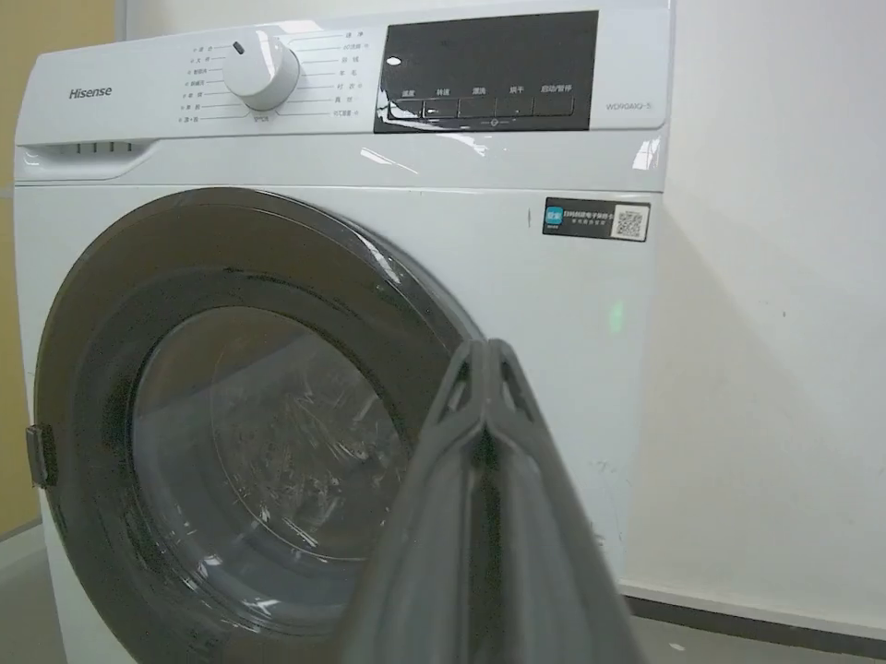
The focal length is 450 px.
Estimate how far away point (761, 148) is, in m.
0.701
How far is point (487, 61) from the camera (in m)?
0.302
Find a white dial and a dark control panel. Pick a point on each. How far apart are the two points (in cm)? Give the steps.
White dial: pixel (260, 68), depth: about 32.6 cm
Dark control panel: pixel (484, 68), depth: about 30.3 cm
Difference in the image plane: about 16.4 cm
Depth difference = 32.6 - 30.3 = 2.3 cm
Distance = sqrt(difference in the image plane^2 + depth difference^2) = sqrt(16.4^2 + 2.3^2) = 16.6 cm
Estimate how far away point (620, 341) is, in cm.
29.9
